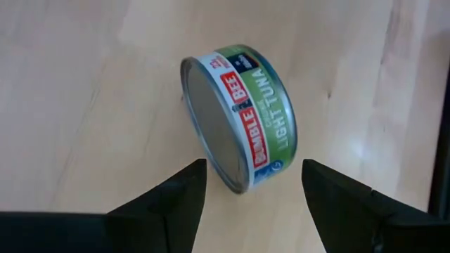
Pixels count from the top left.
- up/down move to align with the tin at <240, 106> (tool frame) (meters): 0.03 up
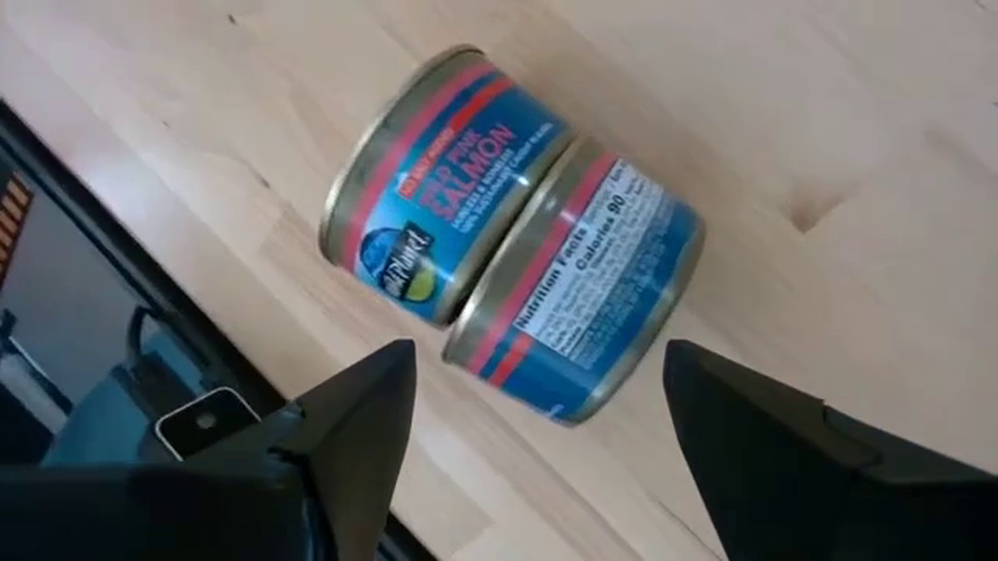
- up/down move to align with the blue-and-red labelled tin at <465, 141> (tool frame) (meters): 0.04 up
